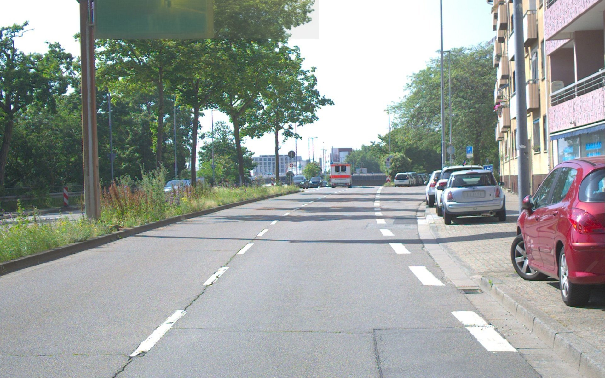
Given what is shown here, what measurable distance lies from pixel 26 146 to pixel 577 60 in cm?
4117

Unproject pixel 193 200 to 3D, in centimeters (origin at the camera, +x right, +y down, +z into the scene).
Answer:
(-385, 55, 3878)

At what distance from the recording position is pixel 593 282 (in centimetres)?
1041

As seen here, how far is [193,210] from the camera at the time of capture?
38289 mm

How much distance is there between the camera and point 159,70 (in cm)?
4008

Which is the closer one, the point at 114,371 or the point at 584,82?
the point at 114,371

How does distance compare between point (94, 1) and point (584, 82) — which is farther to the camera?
point (584, 82)

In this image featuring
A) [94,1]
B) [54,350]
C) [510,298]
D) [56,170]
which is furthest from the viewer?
[56,170]

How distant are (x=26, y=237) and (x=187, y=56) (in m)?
21.7

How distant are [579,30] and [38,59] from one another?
3901cm

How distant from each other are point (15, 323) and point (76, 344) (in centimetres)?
163

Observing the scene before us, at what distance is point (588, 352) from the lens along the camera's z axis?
8.47 meters

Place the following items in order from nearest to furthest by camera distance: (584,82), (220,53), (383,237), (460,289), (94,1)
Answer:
(460,289)
(383,237)
(94,1)
(584,82)
(220,53)

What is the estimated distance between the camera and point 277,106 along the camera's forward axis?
77.7 metres

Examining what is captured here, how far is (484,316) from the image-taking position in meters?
11.6

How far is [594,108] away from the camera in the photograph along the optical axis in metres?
32.7

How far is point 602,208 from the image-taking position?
10.4m

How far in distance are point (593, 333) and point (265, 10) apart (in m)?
18.9

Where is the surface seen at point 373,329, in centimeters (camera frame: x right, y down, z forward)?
(72, 142, 1067)

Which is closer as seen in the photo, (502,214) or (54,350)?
(54,350)

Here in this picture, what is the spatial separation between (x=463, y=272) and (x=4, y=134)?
51306 mm

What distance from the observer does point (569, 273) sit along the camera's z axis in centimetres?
1109

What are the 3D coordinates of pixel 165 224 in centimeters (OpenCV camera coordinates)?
(-395, 113, 3166)
